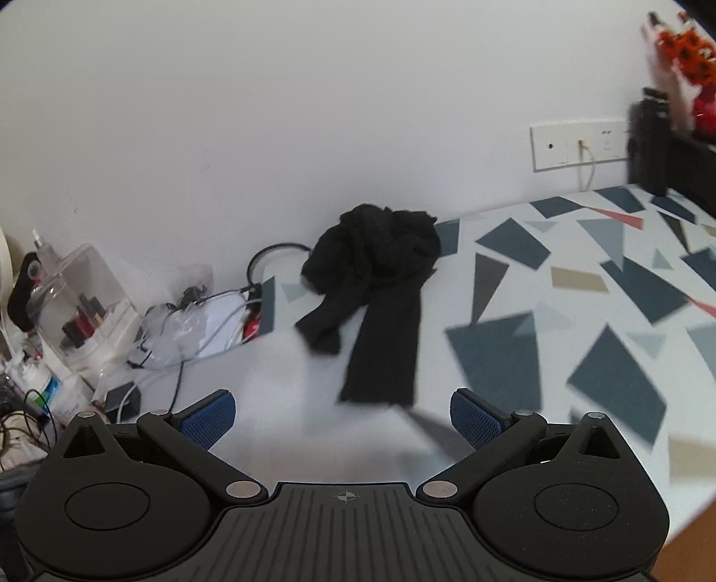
Question: From the camera, how far is the point at x=98, y=252?
[A] 1262 mm
[B] 121 mm
[C] 577 mm
[D] 264 mm
Answer: C

Question: How far away does the point at x=565, y=74 sit from the point where this was shot?
[A] 405 mm
[B] 214 mm
Answer: A

Question: Estimate the real-world distance between the point at x=98, y=252 and the point at x=100, y=327.
[A] 511 mm
[B] 292 mm
[C] 167 mm
Answer: C

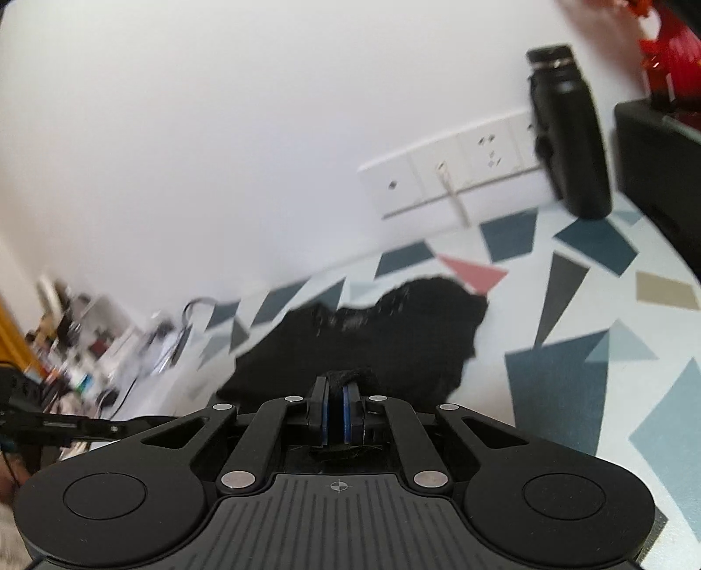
Question: From the camera, how far is the point at x=140, y=225?
[A] 691 mm
[B] 423 mm
[C] 159 mm
[D] 260 mm
Answer: A

Question: How far away does the point at x=380, y=341 sit from the point where this was shot?
[A] 208 mm
[B] 387 mm
Answer: B

Question: Estimate the real-world distance between the point at x=401, y=204 and the point at x=380, y=341.
[A] 257 mm
[B] 121 mm
Answer: A

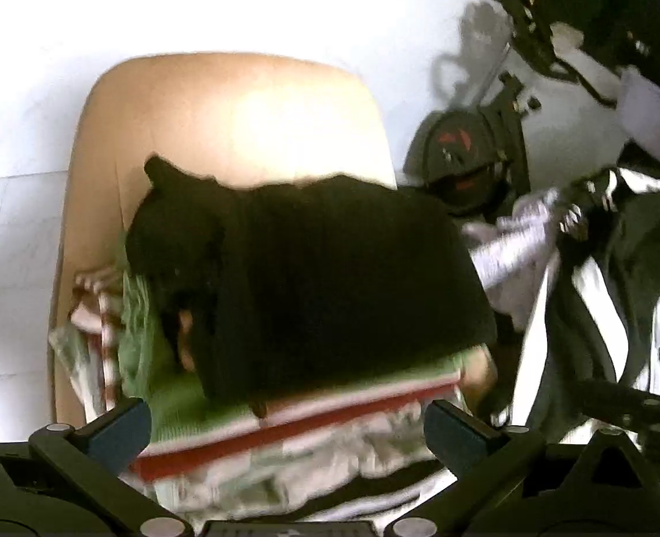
Question: From the camera, how far is the point at x=18, y=314?
[A] 1677 mm
[B] 917 mm
Answer: B

Question: How far away does the point at x=116, y=126 sit from the point where this was shot?
[A] 205 mm
[B] 402 mm
Answer: B

Question: Estimate the real-world distance between the point at x=18, y=314 and the point at x=400, y=40.
[A] 9789 mm
[B] 1549 mm
[C] 2863 mm
[D] 5294 mm
Answer: B

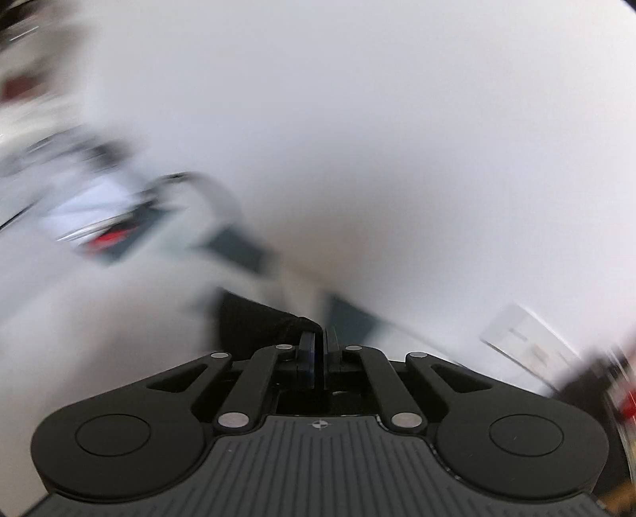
Question: From the camera, how far is the point at x=238, y=148?
[A] 382 mm
[B] 193 mm
Answer: A

Question: How far away does the point at x=464, y=364 sit from the point where this was shot?
[A] 48 mm
[B] 104 mm
[C] 492 mm
[D] 226 mm
Answer: C

Question: Estimate the real-world distance between the point at x=258, y=392 and the point at x=464, y=364.
[A] 1915 mm
[B] 1011 mm
[C] 534 mm
[D] 3626 mm
Answer: C

